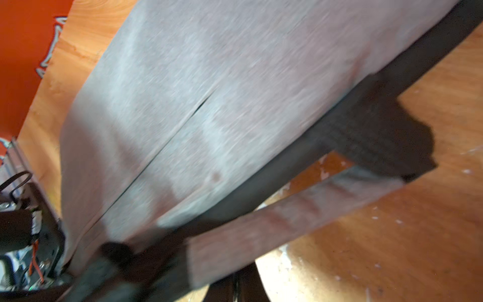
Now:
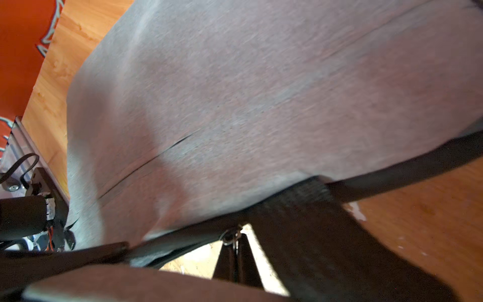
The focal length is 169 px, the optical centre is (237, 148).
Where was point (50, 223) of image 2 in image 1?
[35, 237]
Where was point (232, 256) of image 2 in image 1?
on the gripper
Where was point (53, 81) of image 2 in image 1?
[48, 99]
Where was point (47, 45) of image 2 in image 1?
[44, 68]
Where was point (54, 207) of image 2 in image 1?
[40, 220]
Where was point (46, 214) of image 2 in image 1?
[32, 228]
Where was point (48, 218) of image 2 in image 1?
[33, 232]
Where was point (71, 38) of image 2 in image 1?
[66, 58]
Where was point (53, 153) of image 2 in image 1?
[45, 169]
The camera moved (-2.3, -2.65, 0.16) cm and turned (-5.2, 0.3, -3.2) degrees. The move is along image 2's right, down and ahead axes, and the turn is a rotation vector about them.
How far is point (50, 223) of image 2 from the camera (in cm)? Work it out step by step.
In image 1: (35, 237)
Lens distortion: small, but non-square pixels can throw off triangulation
Estimated depth ≈ 30.5 cm
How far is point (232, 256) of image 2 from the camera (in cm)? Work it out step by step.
In image 1: it moves with the camera, so can't triangulate
Estimated depth ≈ 7.6 cm
